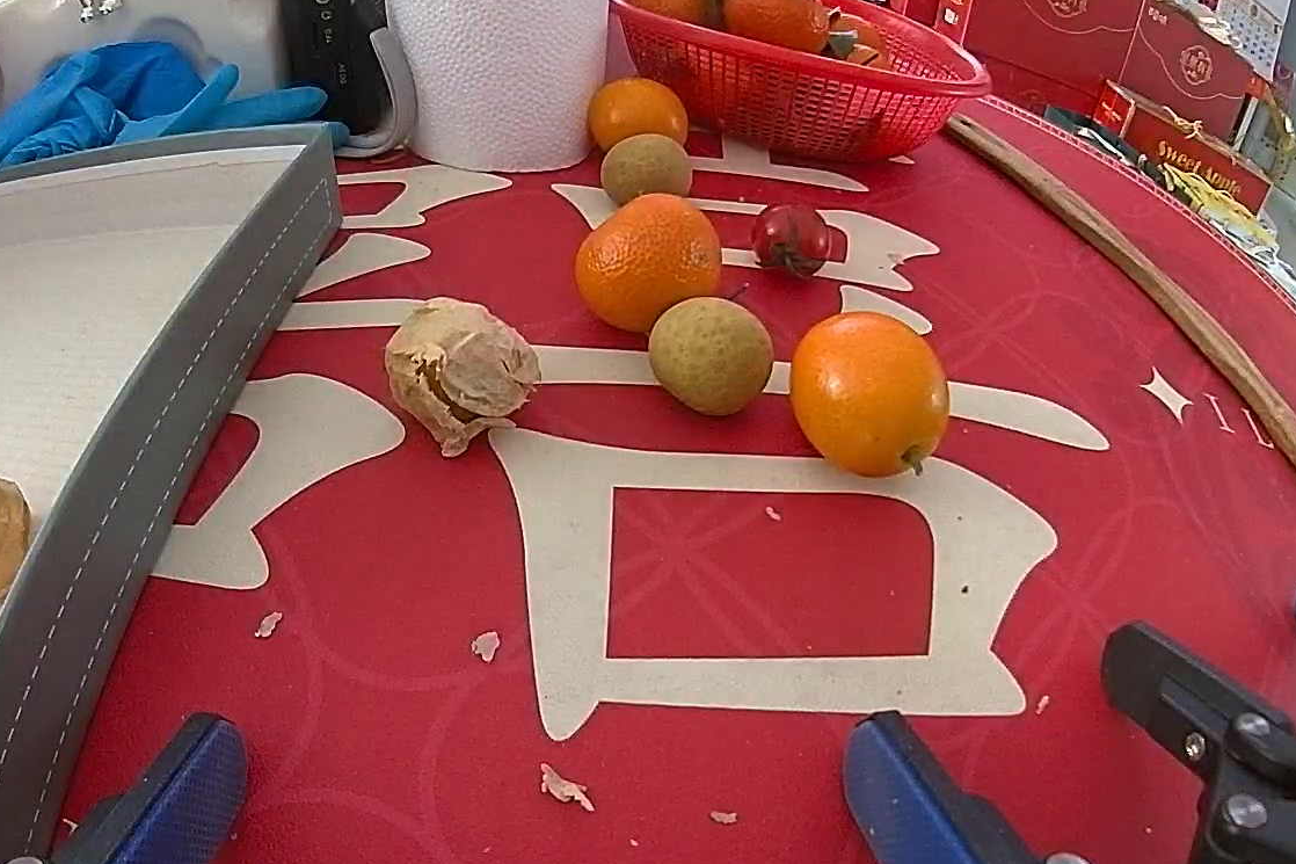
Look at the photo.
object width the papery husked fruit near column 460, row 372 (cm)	3.0
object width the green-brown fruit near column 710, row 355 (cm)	2.7
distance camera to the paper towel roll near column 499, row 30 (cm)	18.6
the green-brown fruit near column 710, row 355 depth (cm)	14.2
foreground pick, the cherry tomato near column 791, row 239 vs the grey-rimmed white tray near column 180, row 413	grey-rimmed white tray
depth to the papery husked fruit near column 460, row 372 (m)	0.135
